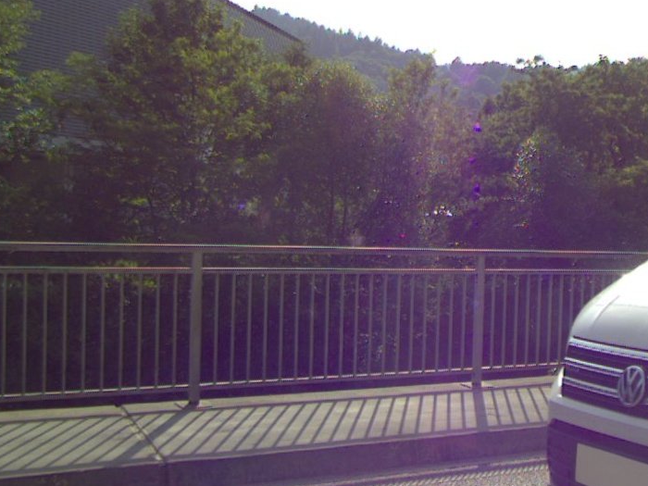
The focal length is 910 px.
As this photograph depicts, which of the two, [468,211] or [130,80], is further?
[468,211]

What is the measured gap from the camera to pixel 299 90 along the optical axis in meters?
32.9

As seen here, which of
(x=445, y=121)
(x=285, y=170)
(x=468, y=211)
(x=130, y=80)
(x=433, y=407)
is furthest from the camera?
(x=468, y=211)

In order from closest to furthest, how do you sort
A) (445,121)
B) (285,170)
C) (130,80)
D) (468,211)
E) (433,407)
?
1. (433,407)
2. (130,80)
3. (285,170)
4. (445,121)
5. (468,211)

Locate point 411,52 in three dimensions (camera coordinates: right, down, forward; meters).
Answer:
(3.21, -6.63, 32.87)

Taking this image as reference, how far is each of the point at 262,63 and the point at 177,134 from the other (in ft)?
15.4

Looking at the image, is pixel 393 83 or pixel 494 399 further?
pixel 393 83

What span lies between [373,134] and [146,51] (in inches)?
322

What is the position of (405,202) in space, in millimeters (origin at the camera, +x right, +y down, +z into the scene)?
(2844, -1360, 31172)

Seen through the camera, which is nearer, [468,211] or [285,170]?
[285,170]

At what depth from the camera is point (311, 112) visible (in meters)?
32.8

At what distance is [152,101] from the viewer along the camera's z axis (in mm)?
32510

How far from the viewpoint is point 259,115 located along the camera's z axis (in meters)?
37.0

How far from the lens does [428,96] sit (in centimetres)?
3347

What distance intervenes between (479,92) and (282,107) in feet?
56.0

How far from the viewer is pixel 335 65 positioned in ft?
105

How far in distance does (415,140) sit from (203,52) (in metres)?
7.66

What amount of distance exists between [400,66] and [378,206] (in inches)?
218

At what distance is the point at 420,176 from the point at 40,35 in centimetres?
1838

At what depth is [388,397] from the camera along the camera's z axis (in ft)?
24.3

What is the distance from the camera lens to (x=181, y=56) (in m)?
30.8

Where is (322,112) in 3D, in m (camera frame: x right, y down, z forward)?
(0.01, -4.22, 30.97)

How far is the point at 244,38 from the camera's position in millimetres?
31292
